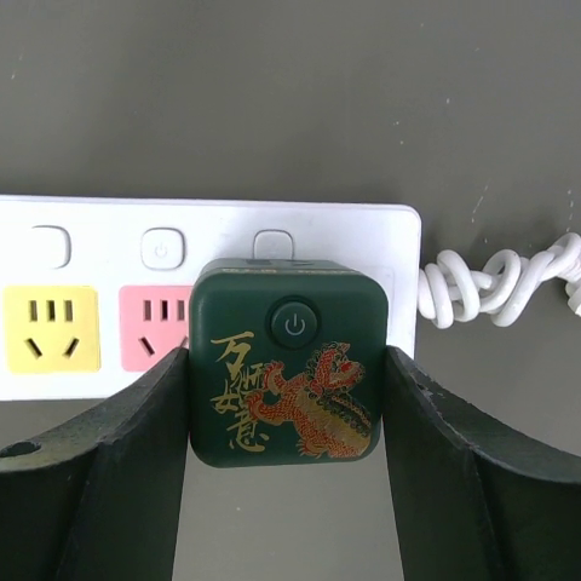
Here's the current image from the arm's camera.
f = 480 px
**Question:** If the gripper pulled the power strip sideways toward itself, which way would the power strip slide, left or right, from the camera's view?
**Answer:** right

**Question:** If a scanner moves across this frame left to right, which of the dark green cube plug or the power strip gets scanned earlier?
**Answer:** the power strip

